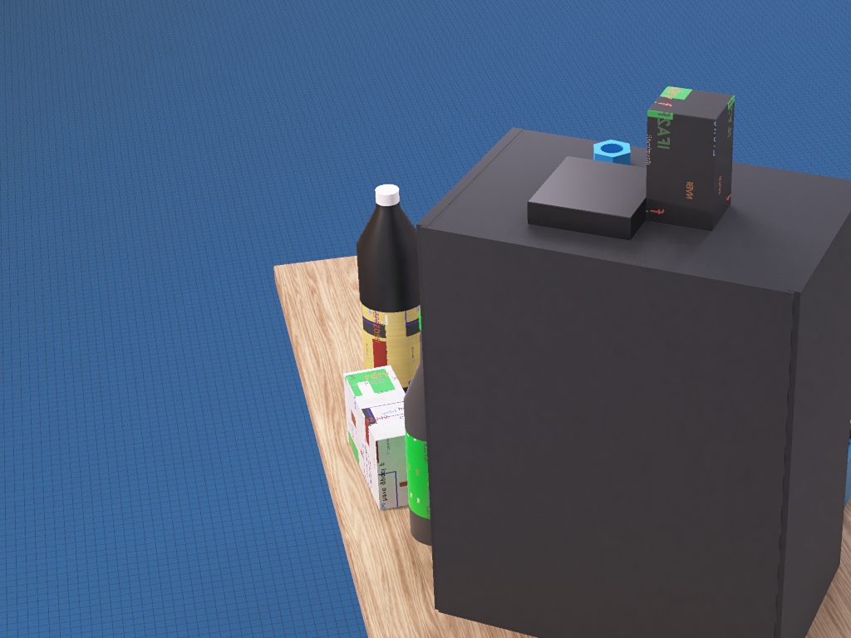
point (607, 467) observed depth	214 cm
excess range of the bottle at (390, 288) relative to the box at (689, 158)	59 cm
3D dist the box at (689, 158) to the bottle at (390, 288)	68 cm
